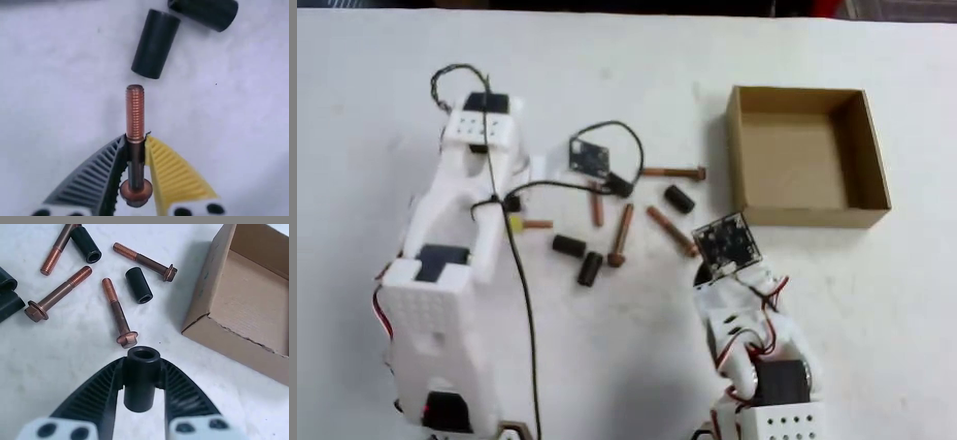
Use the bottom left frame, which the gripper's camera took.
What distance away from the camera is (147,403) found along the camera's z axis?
0.424 feet

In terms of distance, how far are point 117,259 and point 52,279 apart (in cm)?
7.2

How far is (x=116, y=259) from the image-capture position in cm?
22.5

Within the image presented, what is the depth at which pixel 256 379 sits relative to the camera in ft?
0.72

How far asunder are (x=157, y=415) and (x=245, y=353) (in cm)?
10.1

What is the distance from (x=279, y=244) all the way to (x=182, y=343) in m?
0.17

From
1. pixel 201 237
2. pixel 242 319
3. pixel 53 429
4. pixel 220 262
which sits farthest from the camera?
pixel 201 237

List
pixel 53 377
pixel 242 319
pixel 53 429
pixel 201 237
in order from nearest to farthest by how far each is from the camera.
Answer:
pixel 53 429 → pixel 53 377 → pixel 242 319 → pixel 201 237

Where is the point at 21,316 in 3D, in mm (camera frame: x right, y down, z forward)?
(-111, -13, 178)

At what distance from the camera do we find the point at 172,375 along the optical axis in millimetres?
112

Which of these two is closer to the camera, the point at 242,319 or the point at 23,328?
the point at 23,328

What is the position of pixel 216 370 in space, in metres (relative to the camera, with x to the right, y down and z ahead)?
(0.070, 0.039, 0.210)

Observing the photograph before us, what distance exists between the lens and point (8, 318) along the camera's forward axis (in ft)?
0.57

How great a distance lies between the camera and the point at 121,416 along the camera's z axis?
0.561 feet

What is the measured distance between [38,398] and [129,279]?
13.4 cm

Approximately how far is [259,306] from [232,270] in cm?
5.8

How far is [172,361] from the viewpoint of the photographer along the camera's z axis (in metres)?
0.20

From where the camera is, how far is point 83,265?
21.1cm

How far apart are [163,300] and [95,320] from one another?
3.03 inches

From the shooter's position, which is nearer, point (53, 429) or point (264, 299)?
point (53, 429)

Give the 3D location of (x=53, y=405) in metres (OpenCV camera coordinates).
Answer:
(-0.075, 0.058, 0.162)

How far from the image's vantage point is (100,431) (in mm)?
76

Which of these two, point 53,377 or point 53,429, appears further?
point 53,377
